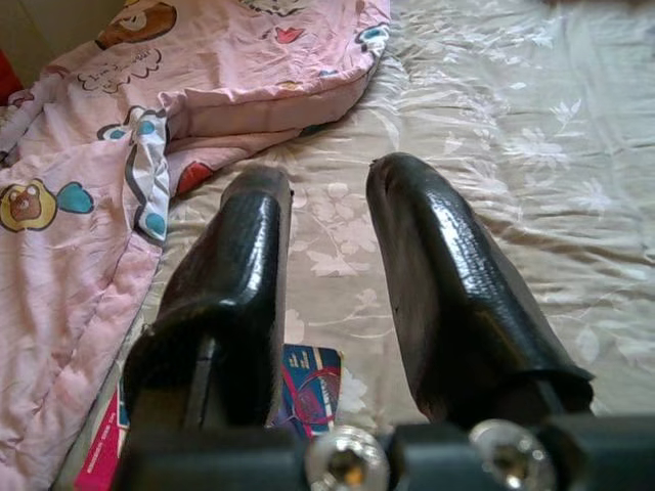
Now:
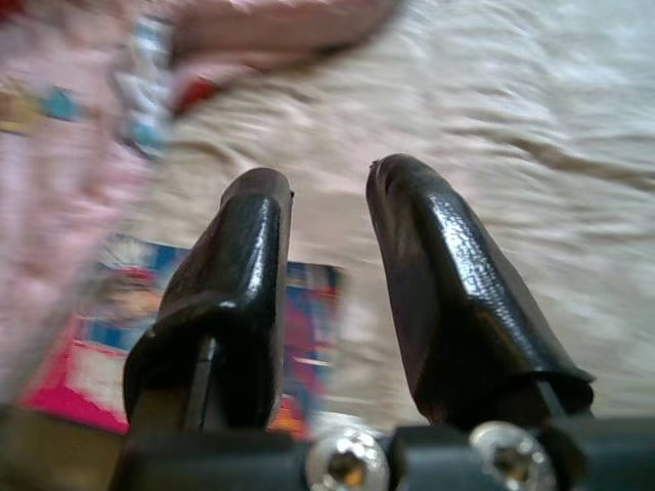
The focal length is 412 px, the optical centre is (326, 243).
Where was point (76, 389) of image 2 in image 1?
hidden
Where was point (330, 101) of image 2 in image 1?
[317, 179]
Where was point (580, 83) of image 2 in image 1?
[531, 160]
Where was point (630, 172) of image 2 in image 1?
[573, 245]
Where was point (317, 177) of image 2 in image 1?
[311, 258]
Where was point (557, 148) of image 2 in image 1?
[513, 224]
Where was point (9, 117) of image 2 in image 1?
[33, 214]
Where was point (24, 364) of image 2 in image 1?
[66, 449]
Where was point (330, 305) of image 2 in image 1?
[330, 383]
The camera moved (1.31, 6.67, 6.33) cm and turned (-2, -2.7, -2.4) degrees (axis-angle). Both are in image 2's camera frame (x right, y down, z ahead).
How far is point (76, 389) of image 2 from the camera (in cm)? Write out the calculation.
In image 1: hidden, so can't triangulate
Depth by eye ≈ 29.4 cm
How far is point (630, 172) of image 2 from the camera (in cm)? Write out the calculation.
In image 1: (573, 245)
Lens distortion: small
Without the rotation = (573, 245) rotated by (2, 2.7, 2.4) degrees = (600, 242)
Shift in y = 242 - 172 = 70 px
Pixels from centre = 242 - 243 = -1 px
Depth = (focal length · move down - pixels from centre · move ahead) / shift = (412 · 6.67 - (-1) · 6.33) / 70 = (2748.04 - (-6.33)) / 70 = 2754.37 / 70 = 39.3 cm
